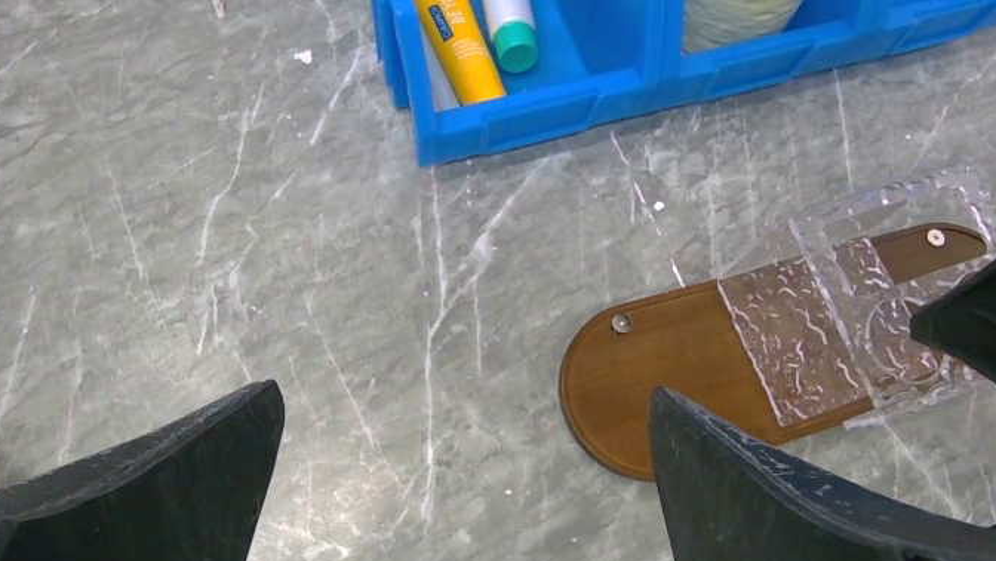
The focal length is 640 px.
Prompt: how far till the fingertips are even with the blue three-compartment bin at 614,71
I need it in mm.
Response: 280 mm

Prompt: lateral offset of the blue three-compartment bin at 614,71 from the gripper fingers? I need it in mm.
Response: 79 mm to the right

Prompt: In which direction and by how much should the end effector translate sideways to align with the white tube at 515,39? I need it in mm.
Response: 20 mm to the right

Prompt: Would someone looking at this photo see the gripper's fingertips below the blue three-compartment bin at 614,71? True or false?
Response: true

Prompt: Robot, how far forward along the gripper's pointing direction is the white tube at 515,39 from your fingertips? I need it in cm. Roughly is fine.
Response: 32 cm

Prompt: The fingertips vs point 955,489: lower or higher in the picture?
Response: higher

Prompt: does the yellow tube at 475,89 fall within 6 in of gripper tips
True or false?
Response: false

